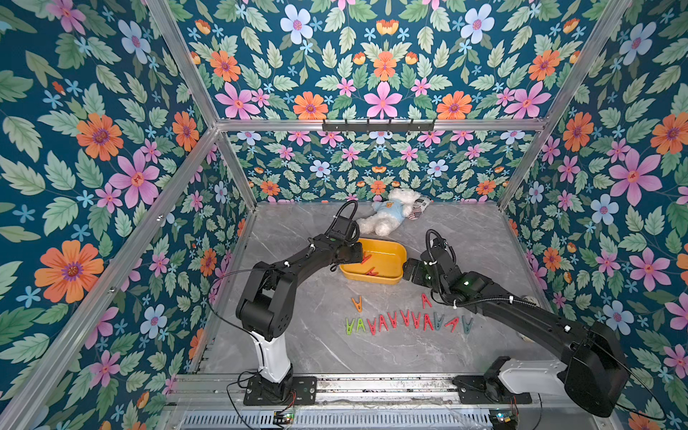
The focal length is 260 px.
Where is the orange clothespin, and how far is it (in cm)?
(358, 304), 90.9 cm
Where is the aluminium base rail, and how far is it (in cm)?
(360, 389), 76.7 cm
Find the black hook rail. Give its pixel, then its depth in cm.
(347, 127), 94.1 cm
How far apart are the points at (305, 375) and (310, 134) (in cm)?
82.2
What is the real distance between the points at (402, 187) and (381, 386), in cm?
78.0
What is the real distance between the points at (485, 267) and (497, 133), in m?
0.509
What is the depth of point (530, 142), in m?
1.020
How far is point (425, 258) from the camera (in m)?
0.632
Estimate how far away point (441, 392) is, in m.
0.761
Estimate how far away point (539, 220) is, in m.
1.022
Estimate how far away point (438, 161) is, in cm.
109.4
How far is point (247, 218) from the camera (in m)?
1.231
